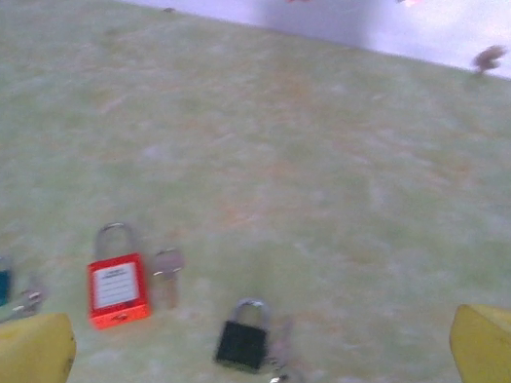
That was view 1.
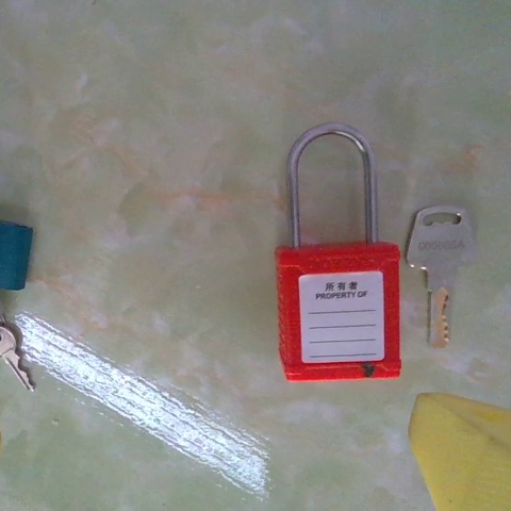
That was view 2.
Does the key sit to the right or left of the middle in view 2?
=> Right
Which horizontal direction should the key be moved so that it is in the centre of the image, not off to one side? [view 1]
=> Right
